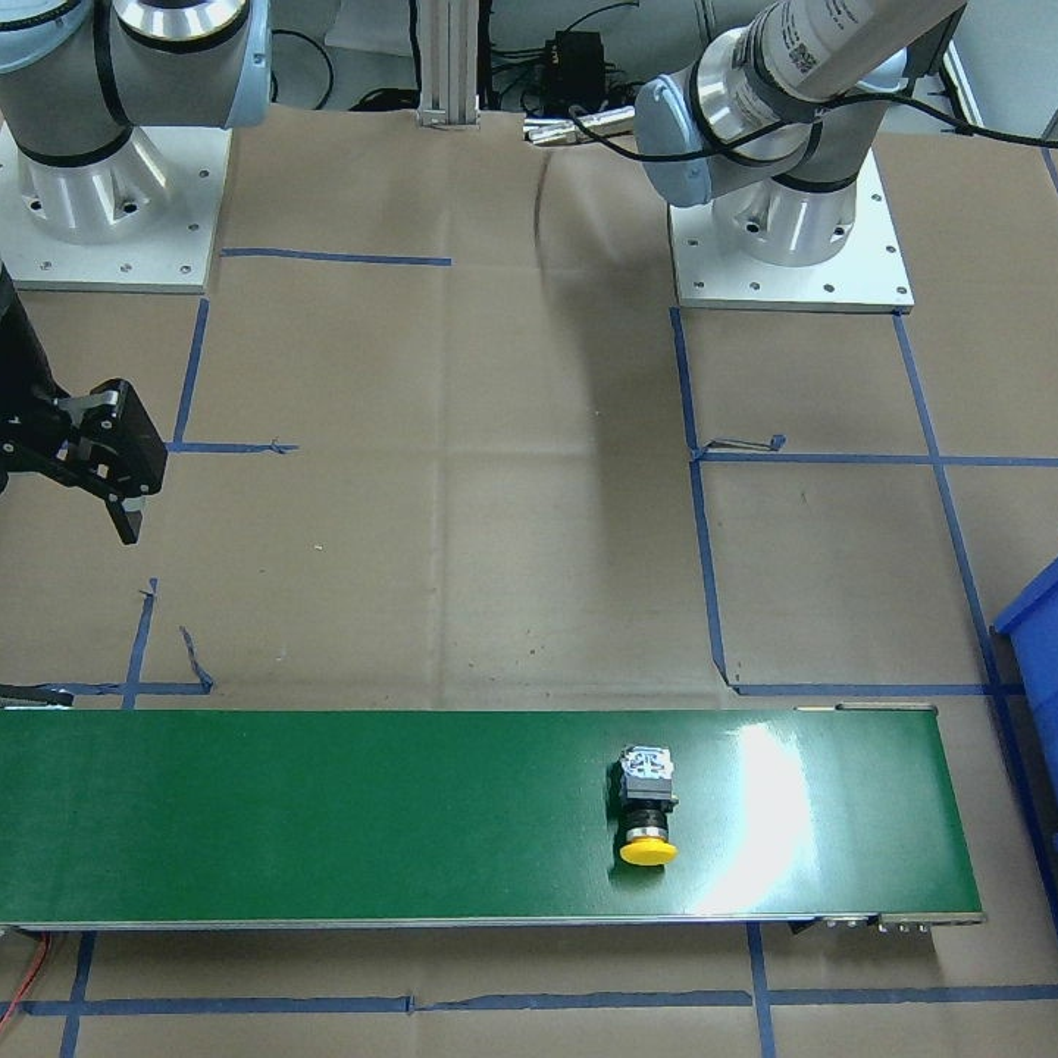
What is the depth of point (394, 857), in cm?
71.9
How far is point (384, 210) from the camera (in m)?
1.133
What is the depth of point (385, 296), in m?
1.069
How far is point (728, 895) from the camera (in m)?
0.715
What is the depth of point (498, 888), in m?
0.712
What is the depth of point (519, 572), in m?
0.912
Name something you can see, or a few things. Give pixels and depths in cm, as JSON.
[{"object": "red black conveyor wire", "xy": [43, 936], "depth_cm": 72.1}]
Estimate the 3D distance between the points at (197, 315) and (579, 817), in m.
0.645
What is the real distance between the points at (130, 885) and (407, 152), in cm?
83.6
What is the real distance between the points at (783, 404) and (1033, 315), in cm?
31.1
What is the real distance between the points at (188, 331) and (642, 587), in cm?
52.7
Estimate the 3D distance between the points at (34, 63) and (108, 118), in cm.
7.4
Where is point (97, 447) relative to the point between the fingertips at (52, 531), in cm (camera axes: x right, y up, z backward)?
4.4, 4.4, 4.3
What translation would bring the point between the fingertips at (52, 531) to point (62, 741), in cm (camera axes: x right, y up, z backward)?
-6.9, -15.2, -16.7
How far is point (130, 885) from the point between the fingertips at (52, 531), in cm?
26.9
